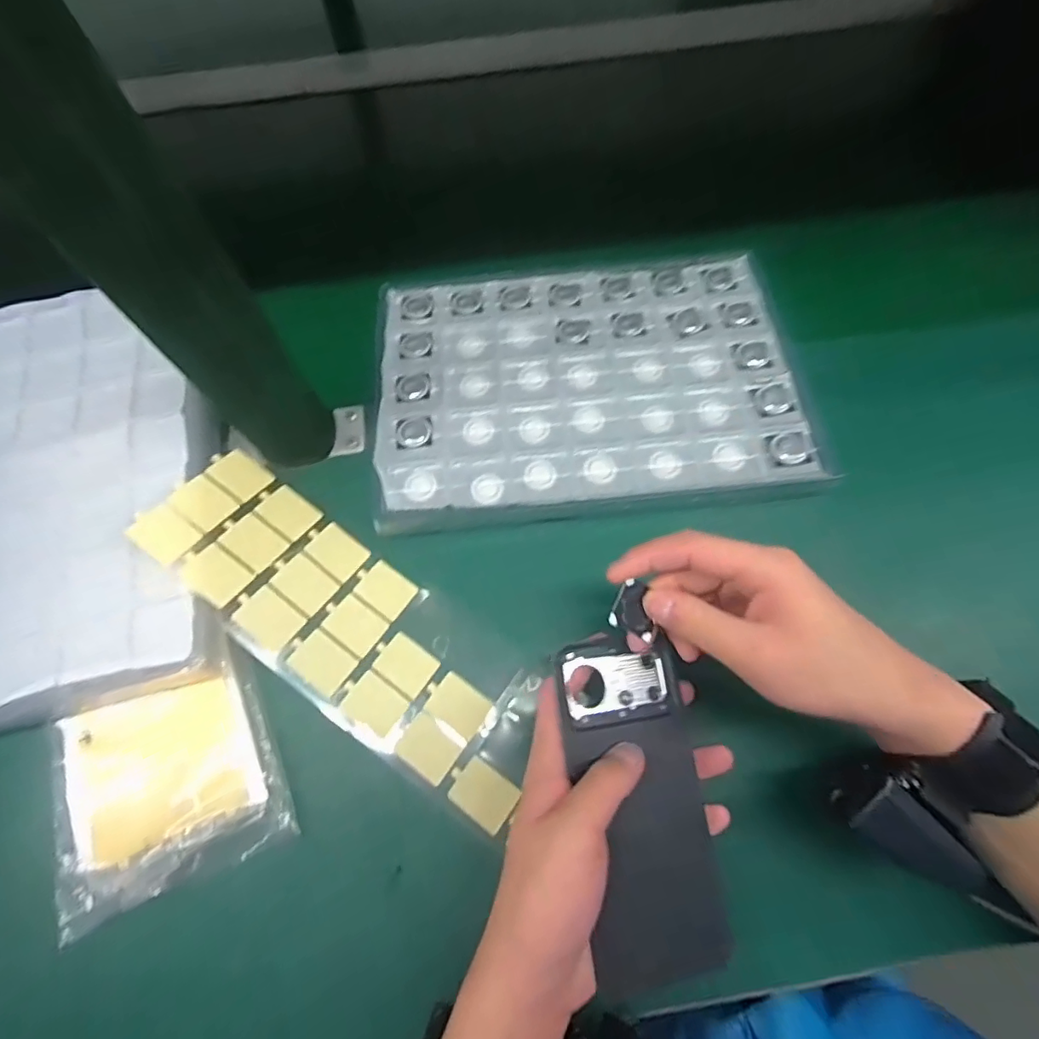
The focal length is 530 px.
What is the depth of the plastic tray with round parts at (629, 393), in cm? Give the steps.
Opposite edges: (373, 440), (806, 396)
Real span ≈ 33.0 cm
Span in pixels = √((806 - 373)² + (440 - 396)²) = 435 px
Depth = focal length · real span / span in pixels = 530 · 33.0 / 435 = 40.2 cm
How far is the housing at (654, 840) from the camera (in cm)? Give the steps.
Opposite edges: (610, 634), (664, 987)
Real span ≈ 18.0 cm
Span in pixels = √((664 - 610)² + (987 - 634)²) = 357 px
Depth = focal length · real span / span in pixels = 530 · 18.0 / 357 = 26.7 cm
